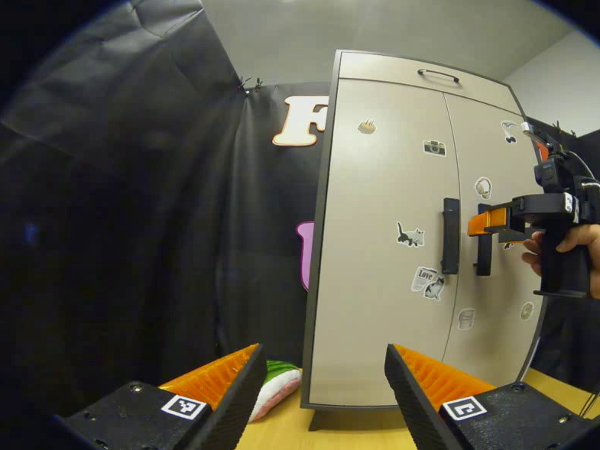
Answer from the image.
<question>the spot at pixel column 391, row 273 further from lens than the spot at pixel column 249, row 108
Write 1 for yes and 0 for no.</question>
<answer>0</answer>
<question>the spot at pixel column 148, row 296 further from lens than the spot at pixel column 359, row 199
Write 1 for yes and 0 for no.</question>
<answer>1</answer>
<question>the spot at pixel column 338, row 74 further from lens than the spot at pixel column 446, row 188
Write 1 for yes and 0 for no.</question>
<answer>1</answer>
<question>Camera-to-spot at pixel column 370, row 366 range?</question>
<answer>Close to 35.8 centimeters.</answer>
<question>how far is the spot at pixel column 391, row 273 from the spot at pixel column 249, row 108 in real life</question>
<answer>It's about 99.5 centimeters.</answer>
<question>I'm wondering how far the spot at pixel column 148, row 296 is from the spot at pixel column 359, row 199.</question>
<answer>56.6 centimeters</answer>
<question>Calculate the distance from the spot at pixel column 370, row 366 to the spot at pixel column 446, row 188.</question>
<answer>Just about 40.1 centimeters.</answer>
